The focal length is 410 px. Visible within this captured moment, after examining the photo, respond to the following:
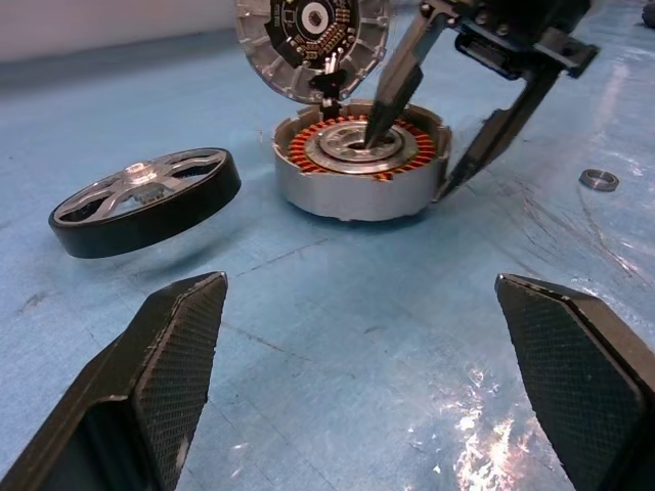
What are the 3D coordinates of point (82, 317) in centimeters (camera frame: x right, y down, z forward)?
(-9.4, 2.7, 15.3)

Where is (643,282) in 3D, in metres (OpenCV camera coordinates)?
(0.134, 0.015, 0.169)

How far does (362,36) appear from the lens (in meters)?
0.21

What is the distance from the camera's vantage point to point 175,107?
0.31 metres

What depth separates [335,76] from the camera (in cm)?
21.9

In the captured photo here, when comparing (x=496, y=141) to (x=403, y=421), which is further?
(x=496, y=141)

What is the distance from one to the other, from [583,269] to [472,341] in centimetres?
7.3

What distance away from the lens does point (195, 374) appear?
0.08m

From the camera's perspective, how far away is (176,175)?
183mm

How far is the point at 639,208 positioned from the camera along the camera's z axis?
8.33 inches

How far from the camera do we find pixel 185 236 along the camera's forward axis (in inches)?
7.41

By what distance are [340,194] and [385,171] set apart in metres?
0.02

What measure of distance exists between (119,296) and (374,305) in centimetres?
10.2

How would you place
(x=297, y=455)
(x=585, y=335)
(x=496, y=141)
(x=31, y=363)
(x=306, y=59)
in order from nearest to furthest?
(x=585, y=335)
(x=297, y=455)
(x=31, y=363)
(x=496, y=141)
(x=306, y=59)

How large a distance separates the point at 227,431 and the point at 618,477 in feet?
0.31

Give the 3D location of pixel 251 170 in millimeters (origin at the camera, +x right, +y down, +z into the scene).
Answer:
(-45, -46, 235)

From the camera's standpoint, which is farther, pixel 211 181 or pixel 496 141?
pixel 496 141

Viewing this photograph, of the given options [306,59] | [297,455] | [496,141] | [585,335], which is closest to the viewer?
[585,335]

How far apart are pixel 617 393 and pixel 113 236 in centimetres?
15.8

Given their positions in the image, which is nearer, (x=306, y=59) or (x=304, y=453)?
(x=304, y=453)

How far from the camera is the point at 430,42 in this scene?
188mm

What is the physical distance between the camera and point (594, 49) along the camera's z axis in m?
0.16

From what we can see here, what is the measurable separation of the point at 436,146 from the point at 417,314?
0.316ft
